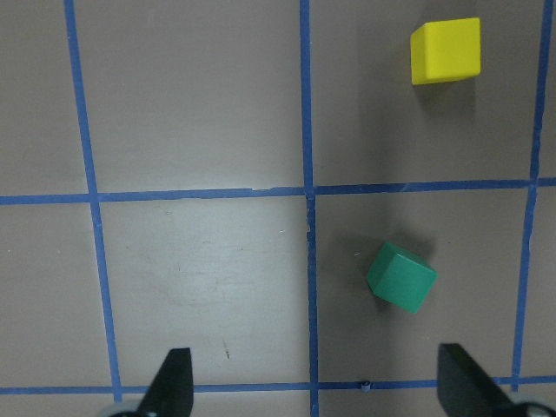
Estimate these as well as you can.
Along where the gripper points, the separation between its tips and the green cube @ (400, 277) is 24 cm.
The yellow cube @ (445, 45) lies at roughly 36 cm from the camera.
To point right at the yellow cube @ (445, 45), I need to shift 14 cm right and 18 cm up.
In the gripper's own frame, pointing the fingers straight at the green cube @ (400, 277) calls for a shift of 11 cm right and 4 cm down.
